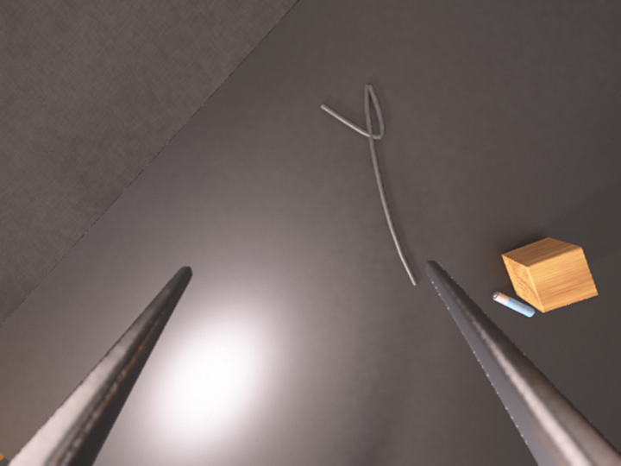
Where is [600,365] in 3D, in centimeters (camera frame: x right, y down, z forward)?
(34.0, 15.5, 35.6)

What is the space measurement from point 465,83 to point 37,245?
1759 millimetres

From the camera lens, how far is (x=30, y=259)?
4.557 ft

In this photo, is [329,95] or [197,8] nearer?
[329,95]

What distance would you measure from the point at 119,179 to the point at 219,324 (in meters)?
1.138

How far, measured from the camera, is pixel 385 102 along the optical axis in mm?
339

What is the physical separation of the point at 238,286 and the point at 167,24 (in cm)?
120.3

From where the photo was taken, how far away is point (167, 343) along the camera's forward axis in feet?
1.407

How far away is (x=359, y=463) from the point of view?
1.383ft

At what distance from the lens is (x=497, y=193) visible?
340 millimetres

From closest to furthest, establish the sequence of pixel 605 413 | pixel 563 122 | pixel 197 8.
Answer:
pixel 563 122
pixel 605 413
pixel 197 8

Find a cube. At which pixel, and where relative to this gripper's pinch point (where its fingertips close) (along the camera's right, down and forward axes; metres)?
(550, 273), offset (0.236, 0.025, 0.170)

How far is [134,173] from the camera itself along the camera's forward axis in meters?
1.251

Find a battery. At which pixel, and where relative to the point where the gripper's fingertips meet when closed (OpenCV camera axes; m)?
[513,304], offset (0.233, 0.066, 0.219)

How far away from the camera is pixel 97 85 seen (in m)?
1.208

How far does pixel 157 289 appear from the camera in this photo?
0.417m

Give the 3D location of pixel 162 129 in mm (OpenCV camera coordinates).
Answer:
(-586, -408, 1205)

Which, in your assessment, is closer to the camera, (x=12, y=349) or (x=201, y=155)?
(x=201, y=155)

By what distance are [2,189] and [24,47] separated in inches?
23.93
